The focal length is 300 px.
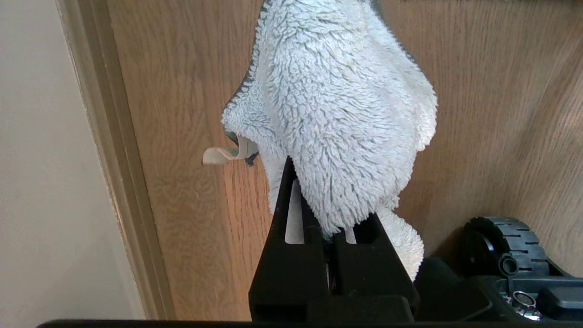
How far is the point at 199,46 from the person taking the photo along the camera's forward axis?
41.3cm

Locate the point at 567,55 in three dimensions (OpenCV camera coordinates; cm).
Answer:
(39.3, -16.1, 42.1)

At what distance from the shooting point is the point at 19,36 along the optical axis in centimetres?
30.0

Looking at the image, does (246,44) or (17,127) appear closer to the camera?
(17,127)

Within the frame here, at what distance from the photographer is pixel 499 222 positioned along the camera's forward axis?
0.456m

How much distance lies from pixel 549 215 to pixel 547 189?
0.054 m

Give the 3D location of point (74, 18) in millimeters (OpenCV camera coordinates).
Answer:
(-268, -184, 361)

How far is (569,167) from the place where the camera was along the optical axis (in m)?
0.477

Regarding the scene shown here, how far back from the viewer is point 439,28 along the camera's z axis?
40.9cm

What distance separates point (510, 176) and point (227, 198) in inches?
18.72

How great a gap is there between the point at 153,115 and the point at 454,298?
1.583 feet

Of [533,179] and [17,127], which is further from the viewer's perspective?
[533,179]

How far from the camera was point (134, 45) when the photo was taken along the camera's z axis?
0.414m

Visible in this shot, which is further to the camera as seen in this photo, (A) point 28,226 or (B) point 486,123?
(B) point 486,123

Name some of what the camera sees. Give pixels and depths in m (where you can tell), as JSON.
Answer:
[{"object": "baseboard", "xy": [113, 159], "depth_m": 0.437}, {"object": "cloth", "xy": [337, 113]}]

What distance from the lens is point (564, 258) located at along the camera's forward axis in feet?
1.765

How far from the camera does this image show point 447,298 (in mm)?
357

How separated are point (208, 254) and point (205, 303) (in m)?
0.139
